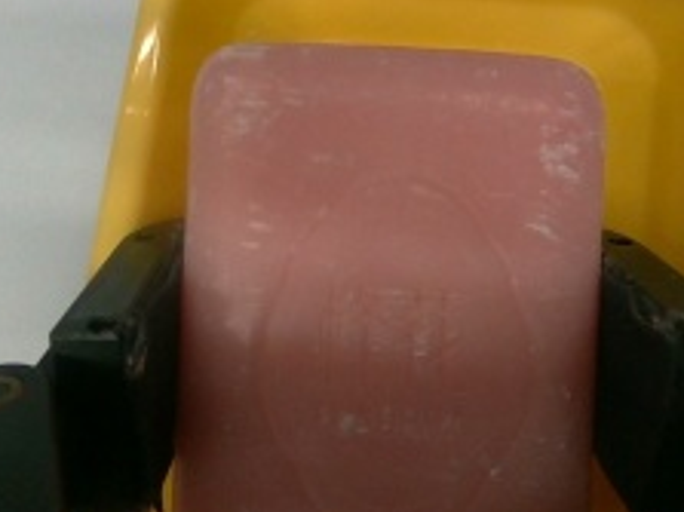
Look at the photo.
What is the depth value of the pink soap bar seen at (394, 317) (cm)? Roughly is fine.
7 cm

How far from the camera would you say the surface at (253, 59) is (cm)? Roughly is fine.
8 cm

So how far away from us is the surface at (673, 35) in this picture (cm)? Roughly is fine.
11 cm

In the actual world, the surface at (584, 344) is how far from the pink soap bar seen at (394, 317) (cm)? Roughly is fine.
2 cm

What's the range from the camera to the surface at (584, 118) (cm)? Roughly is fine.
7 cm

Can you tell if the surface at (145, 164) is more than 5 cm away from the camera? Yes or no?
yes

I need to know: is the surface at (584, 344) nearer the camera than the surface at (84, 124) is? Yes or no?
yes

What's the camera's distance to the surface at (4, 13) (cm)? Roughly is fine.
14 cm

